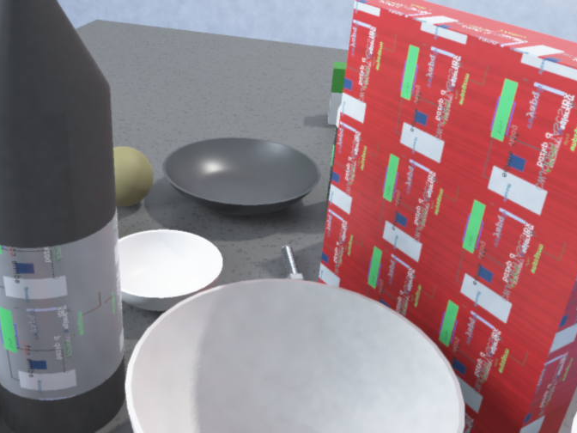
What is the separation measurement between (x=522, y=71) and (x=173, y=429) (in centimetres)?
30.1

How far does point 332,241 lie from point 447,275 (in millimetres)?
125

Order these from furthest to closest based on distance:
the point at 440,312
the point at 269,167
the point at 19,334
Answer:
1. the point at 269,167
2. the point at 440,312
3. the point at 19,334

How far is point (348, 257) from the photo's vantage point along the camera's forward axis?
52.9 centimetres

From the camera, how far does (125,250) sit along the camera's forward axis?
23.43 inches

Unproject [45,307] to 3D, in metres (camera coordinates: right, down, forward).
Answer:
(-0.143, 0.053, 0.371)

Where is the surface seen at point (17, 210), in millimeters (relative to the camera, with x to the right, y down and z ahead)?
(-146, -3, 338)

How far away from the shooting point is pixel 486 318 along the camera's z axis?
1.376ft

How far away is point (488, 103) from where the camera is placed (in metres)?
0.382

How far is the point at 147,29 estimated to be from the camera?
1431 millimetres

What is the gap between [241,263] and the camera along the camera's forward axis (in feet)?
2.088

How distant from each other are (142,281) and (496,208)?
33.1cm

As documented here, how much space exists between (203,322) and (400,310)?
14.9 cm

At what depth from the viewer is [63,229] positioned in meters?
0.352

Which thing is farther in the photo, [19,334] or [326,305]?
[326,305]

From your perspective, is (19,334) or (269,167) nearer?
(19,334)

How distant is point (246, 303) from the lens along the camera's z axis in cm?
46.8

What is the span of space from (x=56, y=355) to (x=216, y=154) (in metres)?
0.452

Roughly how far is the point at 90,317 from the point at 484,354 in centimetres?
25.4

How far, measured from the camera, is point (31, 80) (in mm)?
315

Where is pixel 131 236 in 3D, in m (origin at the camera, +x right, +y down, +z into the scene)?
(-0.148, 0.019, 0.599)

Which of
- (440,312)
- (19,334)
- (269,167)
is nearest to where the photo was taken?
(19,334)
